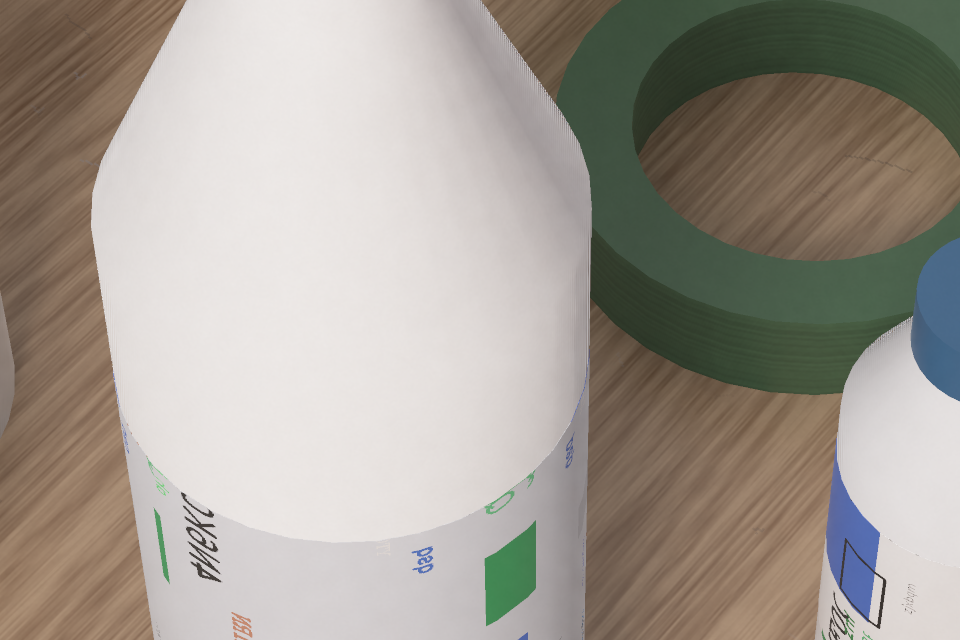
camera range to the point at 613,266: 739 mm
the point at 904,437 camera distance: 621 mm
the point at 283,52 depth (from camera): 482 mm
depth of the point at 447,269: 501 mm
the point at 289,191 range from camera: 491 mm
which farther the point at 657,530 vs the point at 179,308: the point at 657,530
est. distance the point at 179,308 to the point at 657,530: 230 mm
